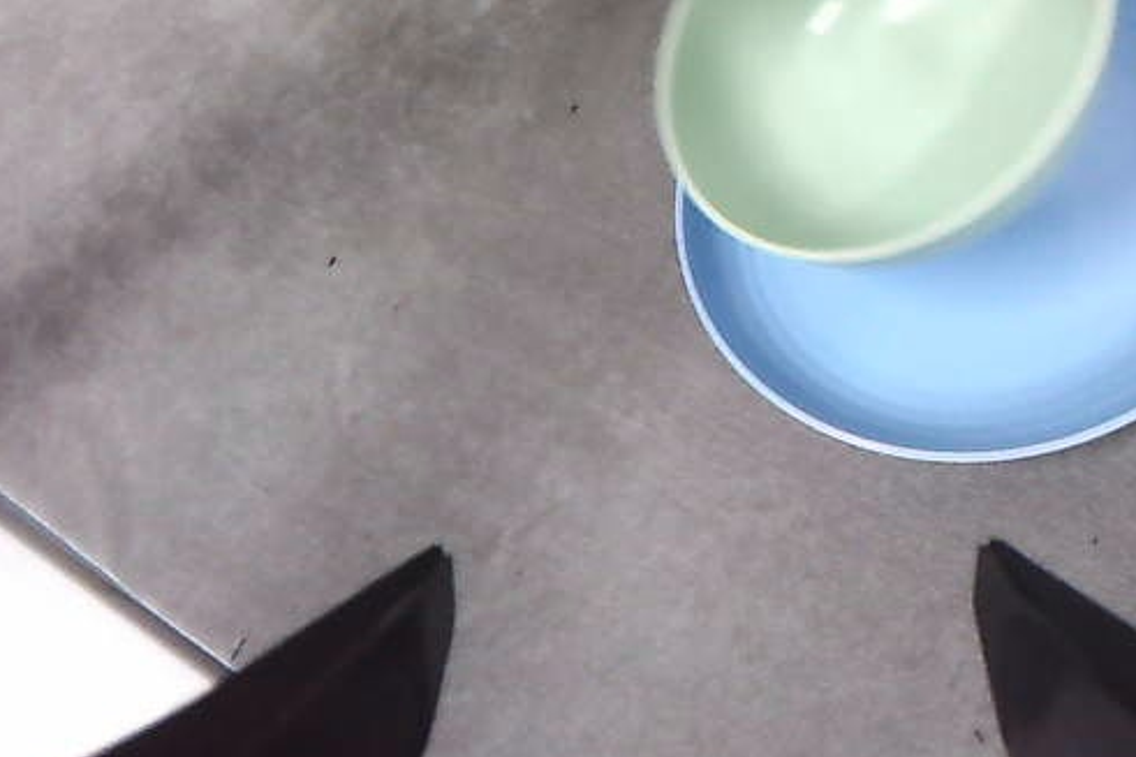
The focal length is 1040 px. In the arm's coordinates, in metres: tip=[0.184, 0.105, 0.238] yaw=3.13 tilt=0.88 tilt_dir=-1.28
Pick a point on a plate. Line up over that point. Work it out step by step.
Plate: at (1039, 311)
Going straight down, the gripper lands at: (957, 742)
Gap right in the picture ≈ 0.039 m
Gap up in the picture ≈ 0.131 m
Picture right, in the arm's axes = (cos(yaw), sin(yaw)) = (cos(3.13), sin(3.13)) = (-1.000, 0.012)
Picture up, in the arm's axes = (-sin(yaw), cos(yaw)) = (-0.012, -1.000)
Move = gap right · picture right + gap up · picture up = 0.039 · (-1.000, 0.012) + 0.131 · (-0.012, -1.000) = (-0.041, -0.131) m
Goal = tip + move = (0.184, 0.105) + (-0.041, -0.131) = (0.143, -0.026) m
Length of the move = √((-0.041)² + (-0.131)²) = 0.137 m
Already lined up (within 0.02 m)? 0.137 ≥ 0.02, so no
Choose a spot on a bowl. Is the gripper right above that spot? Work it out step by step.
Bowl: at (889, 33)
Going straight down, the gripper lands at: (957, 742)
Gap right in the picture ≈ 0.004 m
Gap up in the picture ≈ 0.216 m
Picture right, in the arm's axes = (cos(yaw), sin(yaw)) = (cos(3.13), sin(3.13)) = (-1.000, 0.012)
Picture up, in the arm's axes = (-sin(yaw), cos(yaw)) = (-0.012, -1.000)
Move = gap right · picture right + gap up · picture up = 0.004 · (-1.000, 0.012) + 0.216 · (-0.012, -1.000) = (-0.007, -0.216) m
Goal = tip + move = (0.184, 0.105) + (-0.007, -0.216) = (0.177, -0.111) m
Length of the move = √((-0.007)² + (-0.216)²) = 0.216 m
Lined up (within 0.02 m)? 0.216 ≥ 0.02, so no
